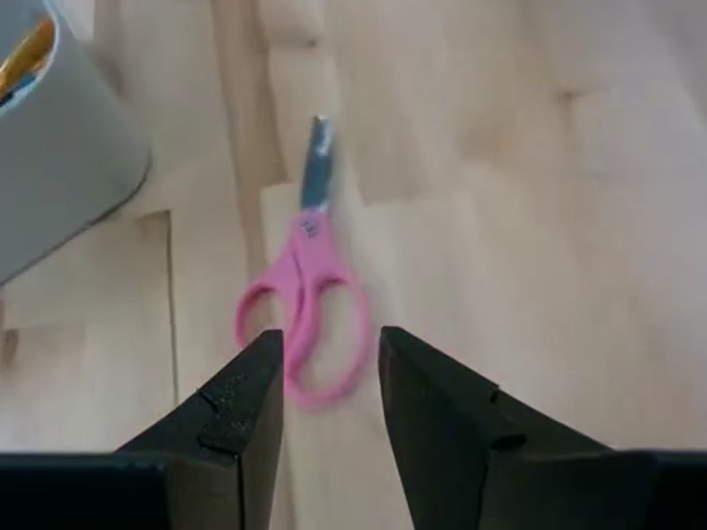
Within 14 mm, is the end effector aimed at the pink scissors at x=310, y=296?
No.
